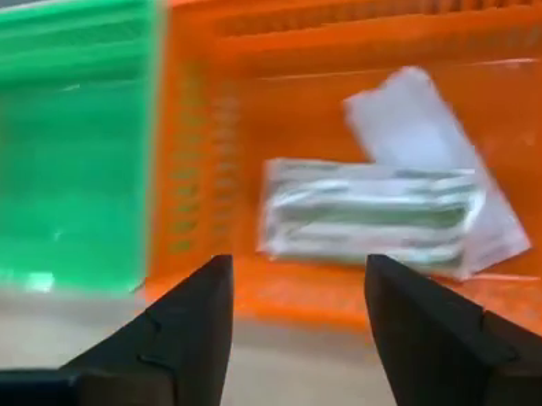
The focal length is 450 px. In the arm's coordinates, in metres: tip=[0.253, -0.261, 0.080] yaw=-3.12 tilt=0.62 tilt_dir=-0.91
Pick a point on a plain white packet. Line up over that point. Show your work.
Plain white packet: at (402, 121)
Spot straight below the gripper: (367, 262)
Offset right in the picture ≈ 0.017 m
Offset up in the picture ≈ 0.056 m
Picture right, in the arm's axes = (cos(yaw), sin(yaw)) = (cos(-3.12), sin(-3.12)) = (-1.000, -0.022)
Picture up, in the arm's axes = (-sin(yaw), cos(yaw)) = (0.022, -1.000)
Move = offset right × picture right + offset up × picture up = 0.017 × (-1.000, -0.022) + 0.056 × (0.022, -1.000) = (-0.016, -0.056) m
Goal = tip + move = (0.253, -0.261) + (-0.016, -0.056) = (0.237, -0.317) m
Length of the move = √((-0.016)² + (-0.056)²) = 0.058 m
Lined up to begin with (within 0.02 m)? 0.058 ≥ 0.02, so no
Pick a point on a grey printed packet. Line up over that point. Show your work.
Grey printed packet: at (345, 210)
Spot straight below the gripper: (367, 262)
Offset right in the picture ≈ -0.007 m
Offset up in the picture ≈ 0.021 m
Picture right, in the arm's axes = (cos(yaw), sin(yaw)) = (cos(-3.12), sin(-3.12)) = (-1.000, -0.022)
Picture up, in the arm's axes = (-sin(yaw), cos(yaw)) = (0.022, -1.000)
Move = offset right × picture right + offset up × picture up = -0.007 × (-1.000, -0.022) + 0.021 × (0.022, -1.000) = (0.007, -0.021) m
Goal = tip + move = (0.253, -0.261) + (0.007, -0.021) = (0.260, -0.282) m
Length of the move = √(0.007² + (-0.021)²) = 0.022 m
Lined up to begin with (within 0.02 m)? 0.022 ≥ 0.02, so no
